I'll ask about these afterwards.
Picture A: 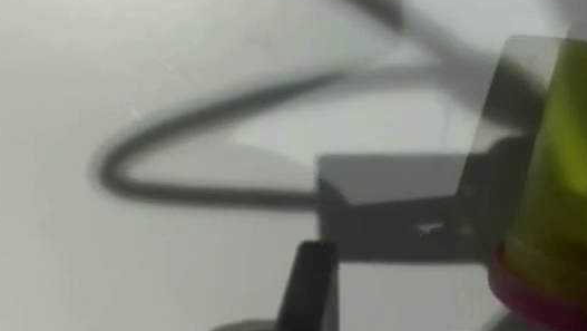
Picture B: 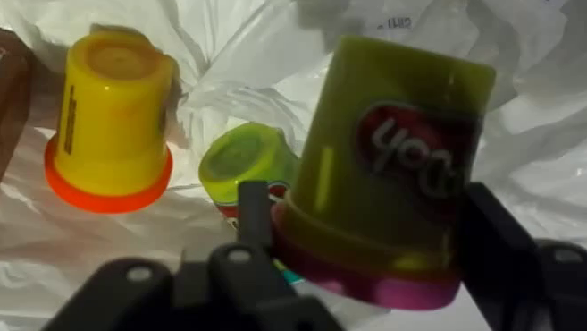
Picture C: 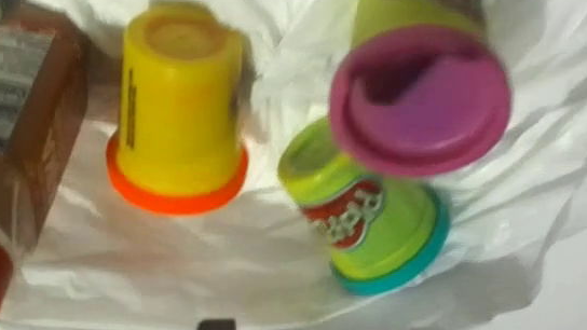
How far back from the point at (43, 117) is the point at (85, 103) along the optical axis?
Approx. 1.5 inches
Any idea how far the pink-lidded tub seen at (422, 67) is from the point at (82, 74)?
Approx. 4.9 inches
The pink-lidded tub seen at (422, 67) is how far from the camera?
Approx. 8.4 inches
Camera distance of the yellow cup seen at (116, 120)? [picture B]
Approx. 9.0 inches
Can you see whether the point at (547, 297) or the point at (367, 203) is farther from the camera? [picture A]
The point at (367, 203)
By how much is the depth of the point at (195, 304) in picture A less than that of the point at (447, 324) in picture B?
7.7 inches
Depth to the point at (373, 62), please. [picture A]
Approx. 7.3 inches
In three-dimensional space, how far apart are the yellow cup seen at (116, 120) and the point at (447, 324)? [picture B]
Approx. 10.4 inches
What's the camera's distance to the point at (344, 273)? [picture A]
Approx. 8.1 inches
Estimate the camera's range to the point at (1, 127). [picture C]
Approx. 9.5 inches
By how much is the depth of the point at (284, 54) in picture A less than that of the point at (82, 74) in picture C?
3.6 inches
